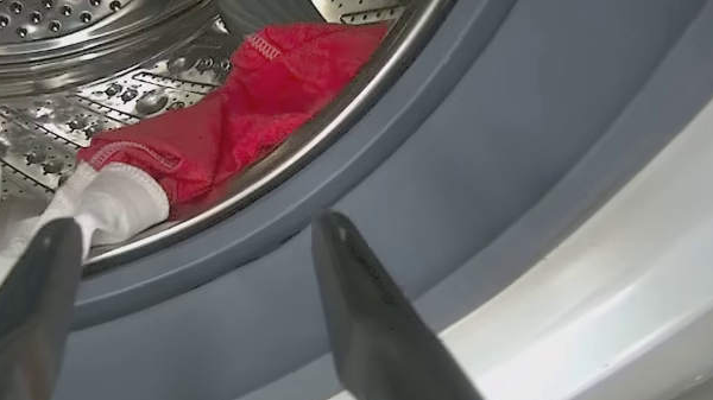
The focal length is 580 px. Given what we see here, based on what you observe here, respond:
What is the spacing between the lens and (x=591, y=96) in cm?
16.9

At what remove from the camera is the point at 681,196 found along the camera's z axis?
0.642 feet

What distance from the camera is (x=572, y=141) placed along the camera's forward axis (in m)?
0.170

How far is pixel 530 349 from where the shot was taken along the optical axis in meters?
0.224

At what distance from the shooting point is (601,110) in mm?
166

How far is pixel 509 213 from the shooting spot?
0.565ft
